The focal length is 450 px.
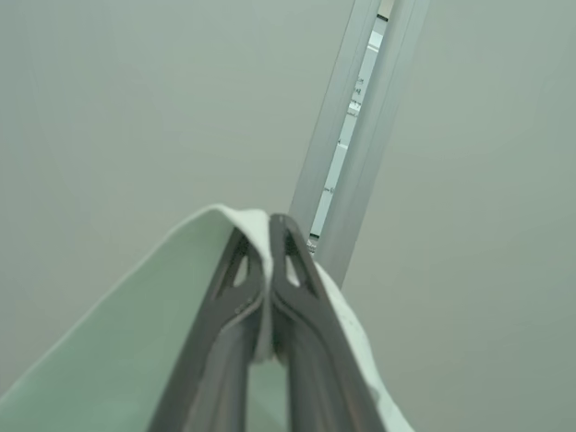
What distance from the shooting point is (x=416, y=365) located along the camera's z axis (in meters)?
0.551

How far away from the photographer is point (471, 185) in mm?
571

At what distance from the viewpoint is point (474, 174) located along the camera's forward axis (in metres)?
0.573

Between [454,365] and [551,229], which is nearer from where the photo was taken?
[454,365]

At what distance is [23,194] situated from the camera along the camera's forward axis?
1.318 ft

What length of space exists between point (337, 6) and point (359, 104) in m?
0.113

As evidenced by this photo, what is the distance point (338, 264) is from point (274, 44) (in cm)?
25.3

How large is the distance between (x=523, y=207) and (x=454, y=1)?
0.274 meters

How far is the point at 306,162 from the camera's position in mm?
499

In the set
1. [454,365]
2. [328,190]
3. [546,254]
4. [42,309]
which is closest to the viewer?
[42,309]

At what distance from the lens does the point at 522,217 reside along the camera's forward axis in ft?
1.967

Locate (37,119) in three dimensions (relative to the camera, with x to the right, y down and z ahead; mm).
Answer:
(-237, -92, 404)

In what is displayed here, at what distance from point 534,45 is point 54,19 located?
0.575 meters

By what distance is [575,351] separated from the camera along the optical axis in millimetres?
637

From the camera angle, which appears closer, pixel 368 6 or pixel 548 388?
pixel 368 6

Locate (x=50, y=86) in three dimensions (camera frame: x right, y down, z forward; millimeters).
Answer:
(-226, -124, 407)

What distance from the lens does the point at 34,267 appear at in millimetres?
407

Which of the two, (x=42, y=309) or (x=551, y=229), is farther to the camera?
(x=551, y=229)

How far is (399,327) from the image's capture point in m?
0.542

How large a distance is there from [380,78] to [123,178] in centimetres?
31.0

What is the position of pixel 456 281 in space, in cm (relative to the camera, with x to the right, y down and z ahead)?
(20.5, 7.9, 56.8)

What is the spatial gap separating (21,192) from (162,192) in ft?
0.431

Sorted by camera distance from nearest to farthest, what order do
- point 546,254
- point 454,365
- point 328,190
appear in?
point 328,190 < point 454,365 < point 546,254
